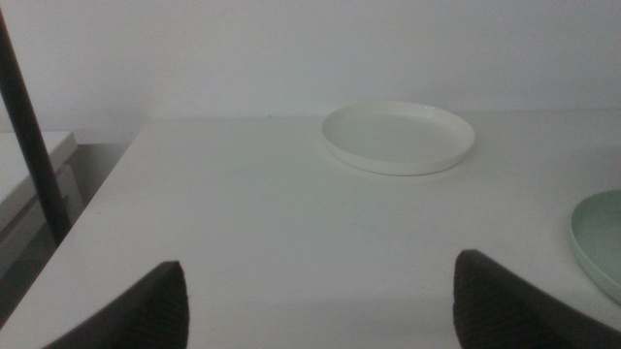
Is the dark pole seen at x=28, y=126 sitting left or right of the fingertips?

That's left.

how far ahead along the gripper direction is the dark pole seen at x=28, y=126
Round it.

11 inches along the approach axis.

